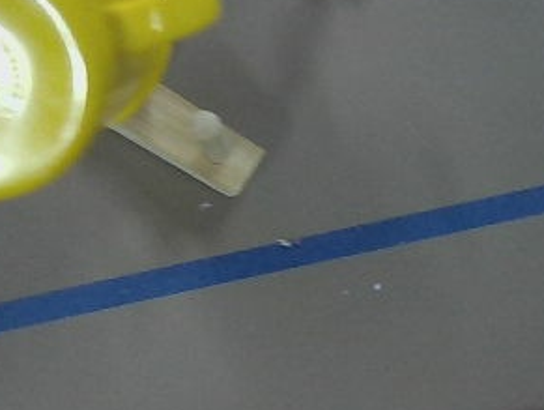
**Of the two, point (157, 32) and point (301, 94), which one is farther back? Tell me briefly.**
Point (301, 94), by depth.

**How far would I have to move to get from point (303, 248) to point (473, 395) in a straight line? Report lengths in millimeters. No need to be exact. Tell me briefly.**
About 78mm.

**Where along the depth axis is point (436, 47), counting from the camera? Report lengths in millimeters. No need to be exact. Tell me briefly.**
311mm or so.

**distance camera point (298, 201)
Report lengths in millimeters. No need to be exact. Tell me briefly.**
Estimated at 306mm.

